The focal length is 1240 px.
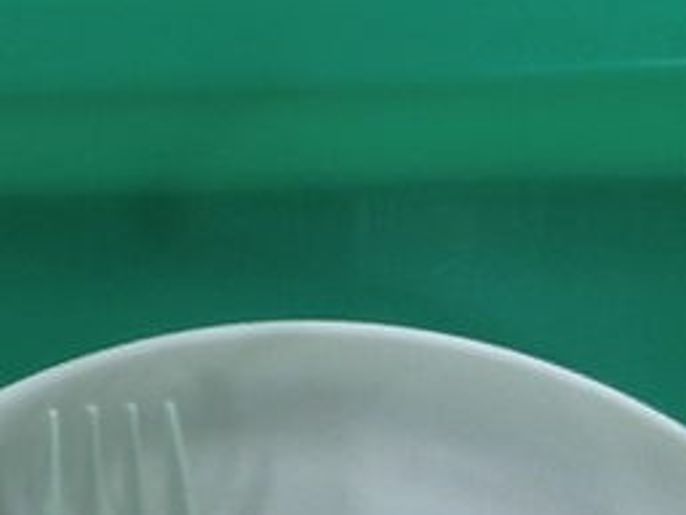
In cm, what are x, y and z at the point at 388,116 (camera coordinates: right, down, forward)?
(0.6, -1.9, 16.9)

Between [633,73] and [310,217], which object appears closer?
[633,73]

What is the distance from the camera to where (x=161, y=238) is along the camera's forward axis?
0.591ft

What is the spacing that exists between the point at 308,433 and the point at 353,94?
4.8 centimetres

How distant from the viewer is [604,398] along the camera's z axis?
0.167m

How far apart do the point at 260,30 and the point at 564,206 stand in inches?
2.39

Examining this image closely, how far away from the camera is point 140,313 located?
0.180 meters

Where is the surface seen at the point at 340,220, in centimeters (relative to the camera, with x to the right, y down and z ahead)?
(0.0, -0.6, 18.4)

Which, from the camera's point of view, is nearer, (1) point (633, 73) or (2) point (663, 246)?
(1) point (633, 73)

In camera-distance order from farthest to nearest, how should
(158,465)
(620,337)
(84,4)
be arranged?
(620,337) → (158,465) → (84,4)

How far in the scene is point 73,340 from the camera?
0.178m

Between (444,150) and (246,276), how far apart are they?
0.034 meters

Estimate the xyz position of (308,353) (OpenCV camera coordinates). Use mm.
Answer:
(-5, 13, 164)

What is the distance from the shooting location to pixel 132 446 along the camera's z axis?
0.165 m

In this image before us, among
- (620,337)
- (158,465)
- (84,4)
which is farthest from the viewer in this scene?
(620,337)

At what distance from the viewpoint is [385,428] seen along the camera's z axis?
6.87 inches

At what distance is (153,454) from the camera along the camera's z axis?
6.58 inches

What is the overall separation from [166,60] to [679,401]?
0.094 metres

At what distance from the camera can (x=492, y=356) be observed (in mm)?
165

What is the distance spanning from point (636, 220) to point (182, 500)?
7.9 cm

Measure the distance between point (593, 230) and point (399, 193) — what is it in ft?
0.096

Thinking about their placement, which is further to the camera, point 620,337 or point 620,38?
point 620,337

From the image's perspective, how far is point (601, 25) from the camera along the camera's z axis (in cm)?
15.7
